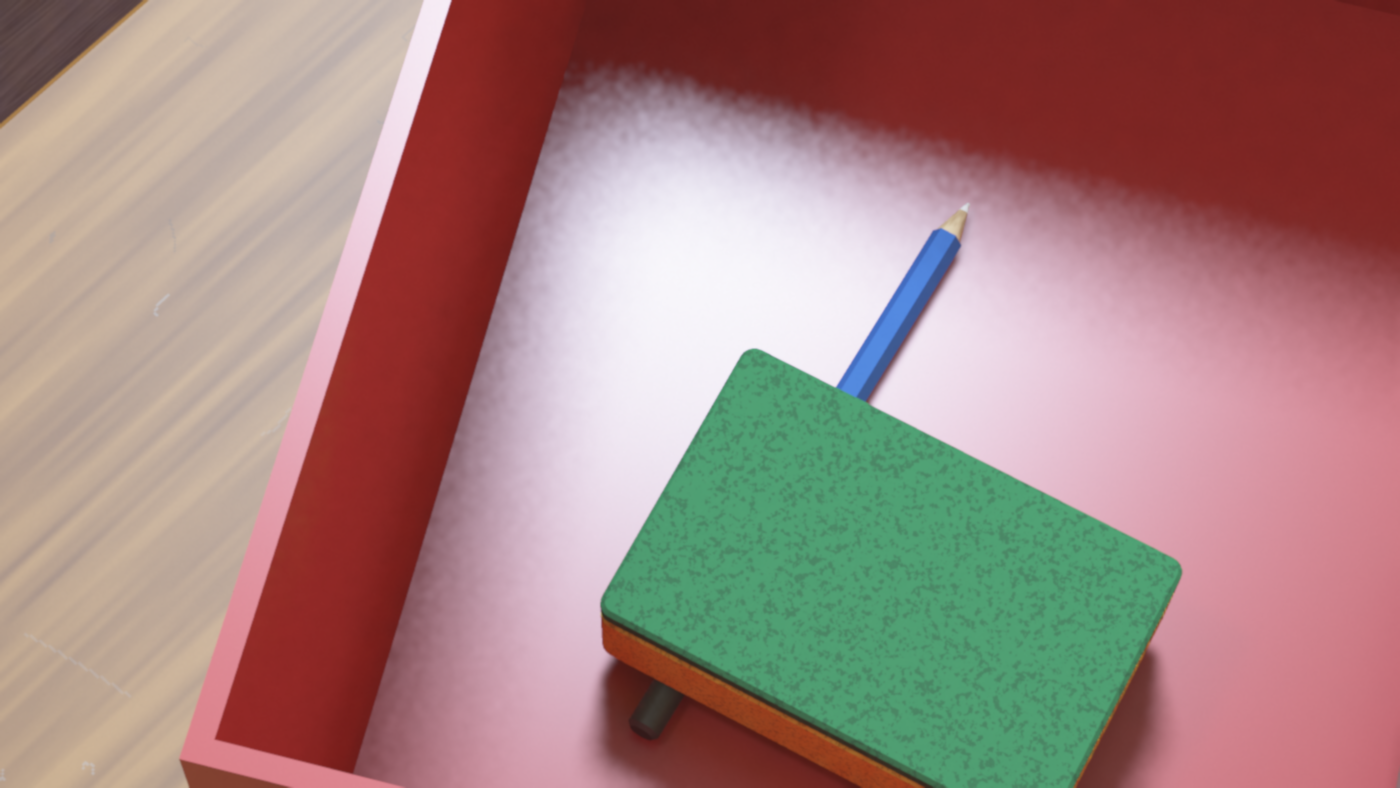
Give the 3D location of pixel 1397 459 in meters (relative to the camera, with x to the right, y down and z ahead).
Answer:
(0.157, 0.015, 0.806)

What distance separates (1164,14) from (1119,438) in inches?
4.35

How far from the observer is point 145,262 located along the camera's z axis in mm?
820

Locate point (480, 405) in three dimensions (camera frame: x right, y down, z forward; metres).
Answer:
(-0.049, 0.003, 0.805)

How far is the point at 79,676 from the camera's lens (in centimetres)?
78.0

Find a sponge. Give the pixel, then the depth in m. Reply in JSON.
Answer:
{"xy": [881, 594], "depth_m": 0.748}

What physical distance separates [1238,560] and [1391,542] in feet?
0.115

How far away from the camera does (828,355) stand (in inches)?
31.99

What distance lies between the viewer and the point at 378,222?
0.637 m

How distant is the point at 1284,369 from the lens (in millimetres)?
814

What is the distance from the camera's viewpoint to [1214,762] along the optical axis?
2.549ft

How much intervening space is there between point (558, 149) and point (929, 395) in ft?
0.343

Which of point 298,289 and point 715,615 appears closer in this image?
point 715,615

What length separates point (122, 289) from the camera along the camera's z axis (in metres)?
0.817

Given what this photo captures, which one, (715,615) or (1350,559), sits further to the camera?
(1350,559)

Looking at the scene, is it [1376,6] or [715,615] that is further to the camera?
[1376,6]

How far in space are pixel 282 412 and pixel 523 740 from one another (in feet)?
0.314

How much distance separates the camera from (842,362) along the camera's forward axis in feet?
2.664
